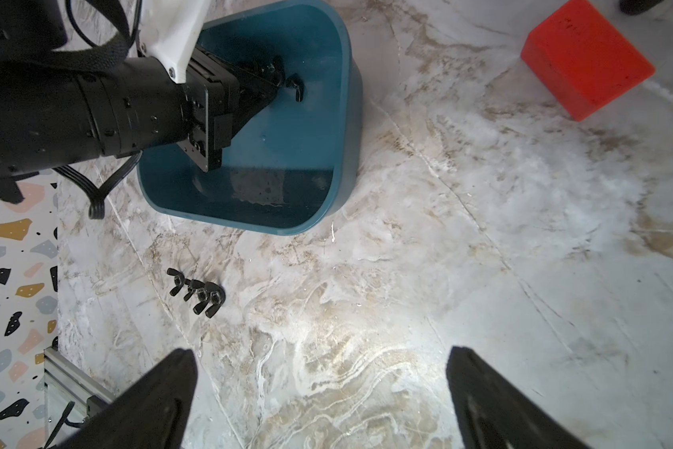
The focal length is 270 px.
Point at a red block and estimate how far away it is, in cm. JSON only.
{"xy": [579, 55], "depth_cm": 14.9}
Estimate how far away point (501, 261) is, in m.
0.193
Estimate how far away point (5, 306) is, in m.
0.528
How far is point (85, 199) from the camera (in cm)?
47.9
